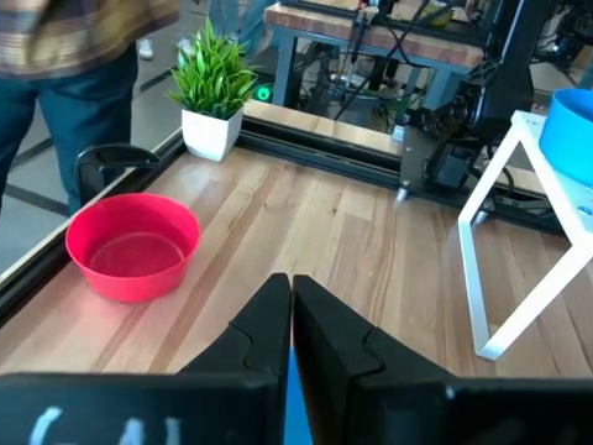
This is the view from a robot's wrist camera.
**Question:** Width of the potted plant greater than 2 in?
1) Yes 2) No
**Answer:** 1

